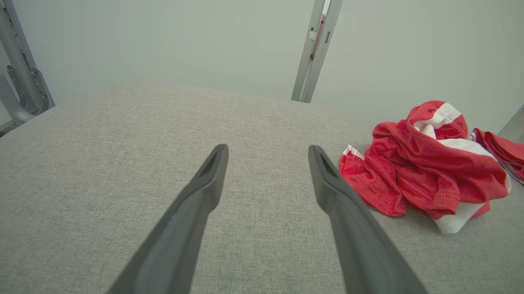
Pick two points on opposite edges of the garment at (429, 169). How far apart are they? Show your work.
Physical size ≈ 12.0 cm
Opposite edges: (377, 210), (468, 140)
Size in the image = √((468 - 377)² + (210 - 140)²) = 115 px
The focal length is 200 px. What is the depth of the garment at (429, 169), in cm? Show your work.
Distance = focal length × physical size / size in the image = 200 × 12.0 / 115 = 20.9 cm
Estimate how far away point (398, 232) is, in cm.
20.8
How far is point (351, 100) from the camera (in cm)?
78.0
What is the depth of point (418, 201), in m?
0.197
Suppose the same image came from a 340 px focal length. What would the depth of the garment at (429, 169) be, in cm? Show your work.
Distance = focal length × physical size / size in the image = 340 × 12.0 / 115 = 35.5 cm
